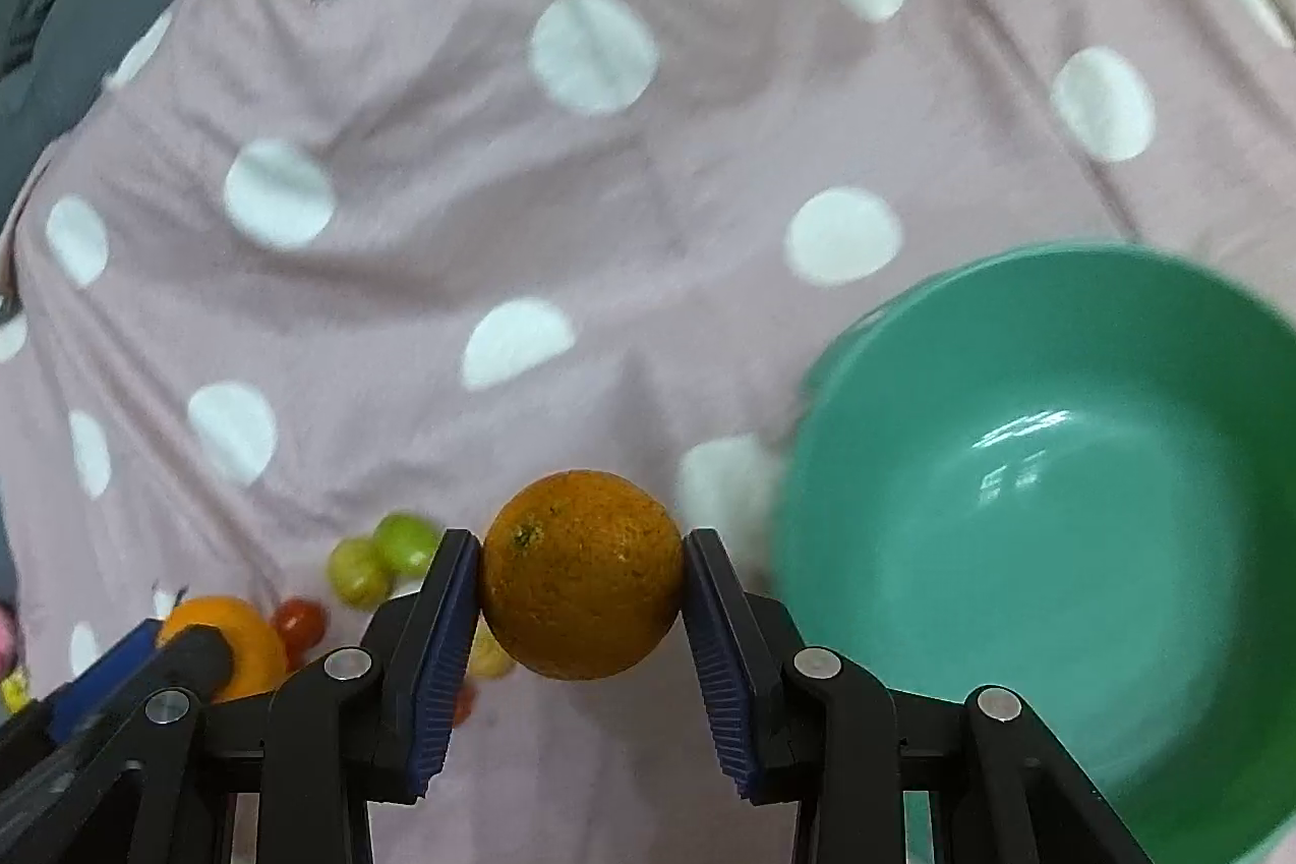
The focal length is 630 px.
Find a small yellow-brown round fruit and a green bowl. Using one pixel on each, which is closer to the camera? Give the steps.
Small yellow-brown round fruit: pixel (582, 557), depth ~ 10.1 cm
Green bowl: pixel (1079, 478), depth ~ 18.3 cm
Comparison: 10.1 < 18.3
Answer: small yellow-brown round fruit
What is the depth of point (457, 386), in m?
0.36
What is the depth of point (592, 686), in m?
0.23
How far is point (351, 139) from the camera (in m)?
0.32
